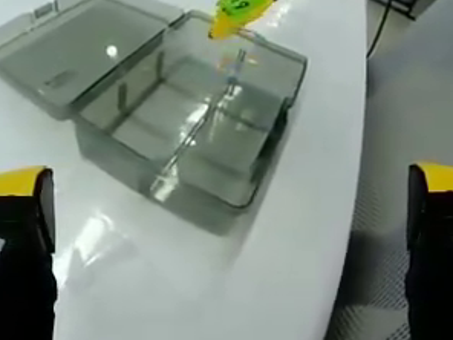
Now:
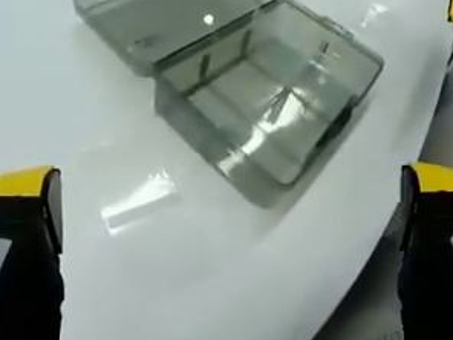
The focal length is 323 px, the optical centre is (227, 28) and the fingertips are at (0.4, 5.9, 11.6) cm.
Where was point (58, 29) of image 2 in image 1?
out of view
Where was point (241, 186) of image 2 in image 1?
[191, 217]
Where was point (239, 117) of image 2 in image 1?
[169, 144]
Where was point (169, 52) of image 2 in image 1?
[83, 89]
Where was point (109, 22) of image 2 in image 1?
[15, 65]
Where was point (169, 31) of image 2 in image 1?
[79, 65]
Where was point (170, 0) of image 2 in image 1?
[75, 32]
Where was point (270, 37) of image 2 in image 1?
[183, 55]
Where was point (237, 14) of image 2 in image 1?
[148, 37]
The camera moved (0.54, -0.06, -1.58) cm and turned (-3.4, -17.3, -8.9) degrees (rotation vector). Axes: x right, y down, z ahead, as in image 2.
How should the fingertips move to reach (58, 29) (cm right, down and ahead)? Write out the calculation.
Same point in image 1: out of view, so can't triangulate
Estimated depth ≈ 27.2 cm
Right of the camera ≈ -15.7 cm
Down from the camera ≈ 0.1 cm
From the fingertips = (right, down, depth) − fingertips = (-15.7, 0.1, 27.2) − (0.4, 5.9, 11.6) = (-16.1, -5.8, 15.6) cm
If I closed now, would that point be between the fingertips? no
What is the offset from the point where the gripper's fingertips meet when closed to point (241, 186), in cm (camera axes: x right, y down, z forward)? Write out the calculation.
Same point in image 1: (191, 217)
Lens distortion: too large to triangulate
Estimated depth ≈ 19.7 cm
Right of the camera ≈ 0.9 cm
Down from the camera ≈ 10.5 cm
From the fingertips = (right, down, depth) − fingertips = (0.9, 10.5, 19.7) − (0.4, 5.9, 11.6) = (0.5, 4.6, 8.1) cm
If I closed now, would that point be between the fingertips? no
